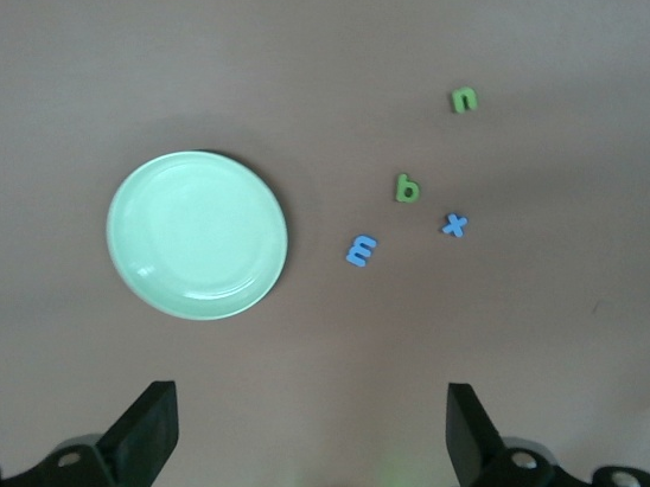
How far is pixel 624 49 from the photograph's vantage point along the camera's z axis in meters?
0.484

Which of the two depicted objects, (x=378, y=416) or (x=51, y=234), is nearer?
(x=51, y=234)

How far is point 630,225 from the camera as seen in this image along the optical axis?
54.6 cm

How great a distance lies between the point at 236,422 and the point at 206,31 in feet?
1.605

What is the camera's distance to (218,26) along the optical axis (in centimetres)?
47.8

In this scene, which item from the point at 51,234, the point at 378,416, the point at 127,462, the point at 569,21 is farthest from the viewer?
the point at 378,416

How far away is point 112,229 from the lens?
51.9 centimetres

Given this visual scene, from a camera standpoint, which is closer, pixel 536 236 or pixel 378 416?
pixel 536 236

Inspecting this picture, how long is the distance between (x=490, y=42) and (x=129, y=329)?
544 mm

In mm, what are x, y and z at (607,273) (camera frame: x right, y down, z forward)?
(357, 37, 565)

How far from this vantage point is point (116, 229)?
52.3cm

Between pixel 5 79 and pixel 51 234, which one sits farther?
pixel 51 234

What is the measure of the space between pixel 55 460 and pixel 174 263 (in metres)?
0.464

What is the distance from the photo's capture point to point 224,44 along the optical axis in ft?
1.585

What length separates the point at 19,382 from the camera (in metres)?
0.609

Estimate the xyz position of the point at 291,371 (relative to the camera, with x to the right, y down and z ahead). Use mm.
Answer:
(-44, 167, 606)

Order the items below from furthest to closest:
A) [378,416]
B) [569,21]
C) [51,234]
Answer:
[378,416], [51,234], [569,21]

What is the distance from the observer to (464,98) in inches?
19.63

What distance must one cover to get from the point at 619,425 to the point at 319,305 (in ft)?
1.531

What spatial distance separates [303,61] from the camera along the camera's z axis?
0.488m

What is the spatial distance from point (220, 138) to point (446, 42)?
26.7 cm

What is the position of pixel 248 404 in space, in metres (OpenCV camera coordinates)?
(-0.102, 0.216, 0.621)

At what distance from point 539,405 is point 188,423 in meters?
0.482
